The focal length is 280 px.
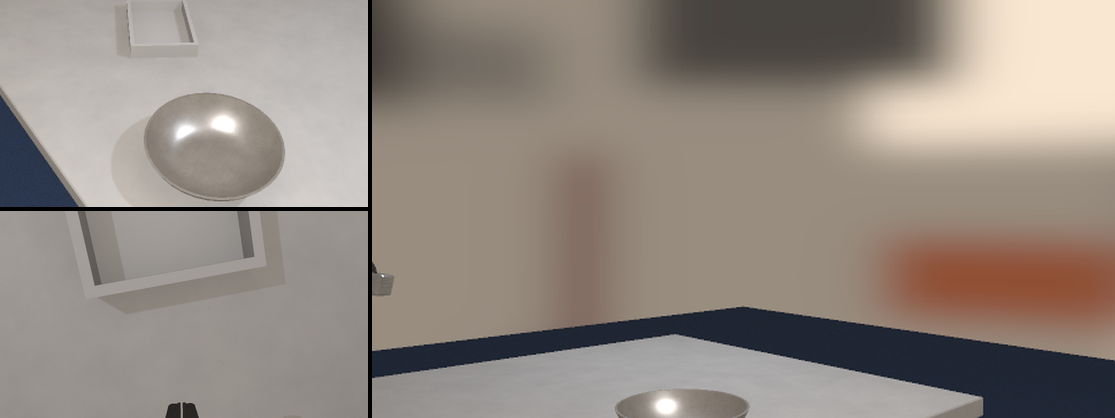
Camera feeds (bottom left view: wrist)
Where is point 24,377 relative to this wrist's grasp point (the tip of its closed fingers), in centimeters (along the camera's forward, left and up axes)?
(8.0, 10.6, -0.6)

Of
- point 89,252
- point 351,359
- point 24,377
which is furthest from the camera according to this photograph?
point 351,359

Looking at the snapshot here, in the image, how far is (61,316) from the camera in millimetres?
184

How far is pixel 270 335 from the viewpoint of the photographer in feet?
0.659

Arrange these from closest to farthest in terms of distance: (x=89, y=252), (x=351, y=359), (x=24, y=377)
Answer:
(x=89, y=252) < (x=24, y=377) < (x=351, y=359)

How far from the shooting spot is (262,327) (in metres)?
0.199

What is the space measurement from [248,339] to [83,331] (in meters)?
0.114

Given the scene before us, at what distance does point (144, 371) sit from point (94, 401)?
40 mm

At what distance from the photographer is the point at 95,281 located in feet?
0.541

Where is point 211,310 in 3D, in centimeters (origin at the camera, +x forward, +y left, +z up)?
(19.4, -1.9, 0.3)

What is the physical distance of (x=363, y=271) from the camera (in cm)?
20.1

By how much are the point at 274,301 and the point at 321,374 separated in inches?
2.69

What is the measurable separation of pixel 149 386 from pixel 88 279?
0.280 ft

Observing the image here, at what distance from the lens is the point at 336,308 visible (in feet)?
0.666

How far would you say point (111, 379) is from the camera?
194 millimetres

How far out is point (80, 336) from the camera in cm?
18.7

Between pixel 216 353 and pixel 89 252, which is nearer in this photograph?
pixel 89 252

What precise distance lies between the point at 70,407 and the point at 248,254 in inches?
6.23

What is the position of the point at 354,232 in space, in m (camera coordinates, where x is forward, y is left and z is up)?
(0.196, -0.119, 0.058)

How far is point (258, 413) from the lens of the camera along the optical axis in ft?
0.686

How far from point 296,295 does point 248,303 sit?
0.035 metres

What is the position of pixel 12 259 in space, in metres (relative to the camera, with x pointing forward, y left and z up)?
(0.176, 0.108, 0.035)

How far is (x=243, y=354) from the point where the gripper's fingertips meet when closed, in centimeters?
10.3

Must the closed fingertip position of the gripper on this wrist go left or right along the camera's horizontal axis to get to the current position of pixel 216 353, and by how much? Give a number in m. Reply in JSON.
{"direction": "right", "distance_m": 0.024}

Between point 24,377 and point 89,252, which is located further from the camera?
point 24,377
